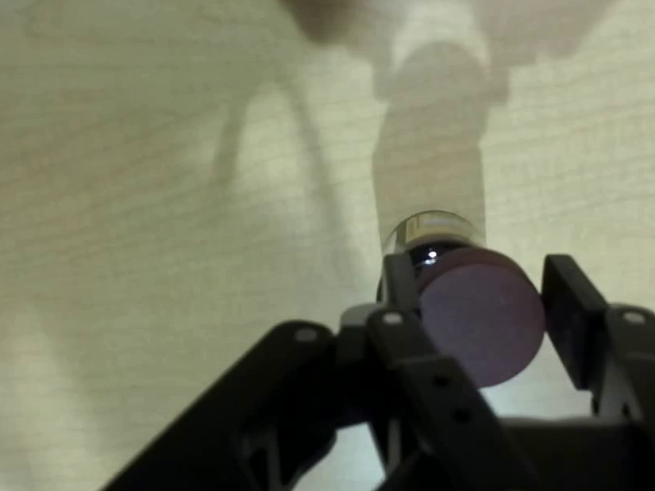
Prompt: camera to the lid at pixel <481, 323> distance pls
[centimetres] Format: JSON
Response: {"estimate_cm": 16}

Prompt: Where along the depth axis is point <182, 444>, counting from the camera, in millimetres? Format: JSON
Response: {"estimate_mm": 91}

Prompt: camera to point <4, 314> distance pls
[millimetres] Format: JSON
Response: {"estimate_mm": 296}

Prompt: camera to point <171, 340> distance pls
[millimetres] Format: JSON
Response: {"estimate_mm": 288}

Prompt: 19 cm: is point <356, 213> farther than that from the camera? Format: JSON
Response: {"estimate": true}

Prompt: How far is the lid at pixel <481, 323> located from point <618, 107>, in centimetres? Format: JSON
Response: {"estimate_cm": 14}

